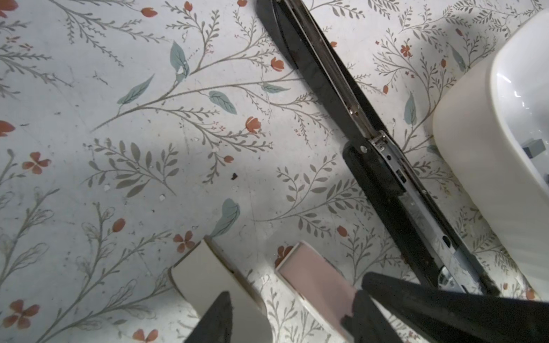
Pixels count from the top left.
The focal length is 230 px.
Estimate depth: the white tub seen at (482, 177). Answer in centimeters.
18.2 cm
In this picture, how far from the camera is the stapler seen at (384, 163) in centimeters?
16.4 cm
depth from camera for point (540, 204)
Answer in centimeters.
15.2 cm
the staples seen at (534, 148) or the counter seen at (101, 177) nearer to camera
The counter
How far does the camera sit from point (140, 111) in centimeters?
16.4 cm
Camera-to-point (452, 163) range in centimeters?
20.2 cm
